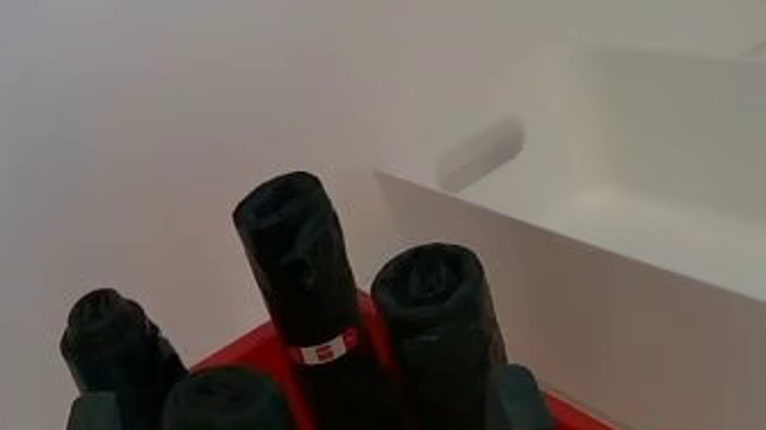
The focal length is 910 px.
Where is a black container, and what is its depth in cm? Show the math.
Pixel: (286, 223)
Edges: (285, 344), (360, 315)
Size in the image = √((360 - 285)² + (344 - 315)²) = 80 px
True size ≈ 3.7 cm
Depth = focal length · true size / size in the image = 910 · 3.7 / 80 = 42.1 cm
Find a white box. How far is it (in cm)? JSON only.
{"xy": [737, 250], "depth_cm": 53.4}
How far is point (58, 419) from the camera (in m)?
0.538
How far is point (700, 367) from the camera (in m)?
0.366
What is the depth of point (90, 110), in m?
0.514
